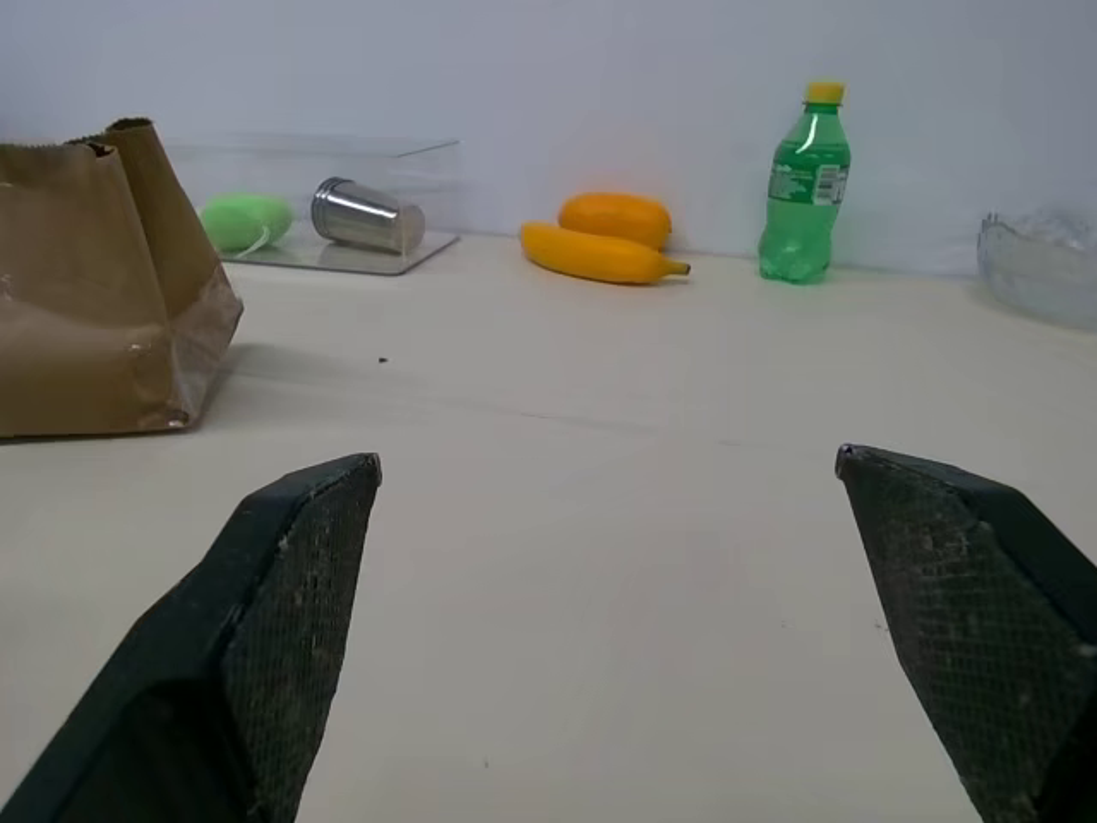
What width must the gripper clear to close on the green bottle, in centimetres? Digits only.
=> 6.1
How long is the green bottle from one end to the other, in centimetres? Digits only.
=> 16.1
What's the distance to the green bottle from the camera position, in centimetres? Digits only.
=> 55.4
